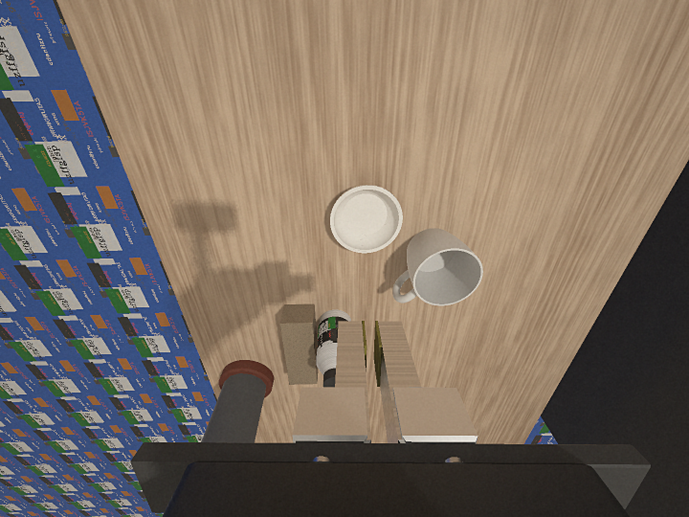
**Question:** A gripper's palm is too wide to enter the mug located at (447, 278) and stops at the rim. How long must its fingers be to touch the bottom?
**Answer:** approximately 62 mm

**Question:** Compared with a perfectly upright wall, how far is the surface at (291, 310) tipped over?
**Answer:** approximately 0 deg

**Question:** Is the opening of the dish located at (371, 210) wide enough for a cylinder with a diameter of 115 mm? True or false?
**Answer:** false

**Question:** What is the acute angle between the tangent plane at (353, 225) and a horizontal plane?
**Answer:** approximately 1 deg

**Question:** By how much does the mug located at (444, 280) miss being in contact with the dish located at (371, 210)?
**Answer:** approximately 25 mm

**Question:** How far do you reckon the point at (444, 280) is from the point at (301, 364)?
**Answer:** approximately 242 mm

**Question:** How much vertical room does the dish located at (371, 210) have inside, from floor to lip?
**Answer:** approximately 19 mm

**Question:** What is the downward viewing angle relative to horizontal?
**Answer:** approximately 59 deg

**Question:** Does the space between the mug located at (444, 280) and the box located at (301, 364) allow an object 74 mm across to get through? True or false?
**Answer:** true

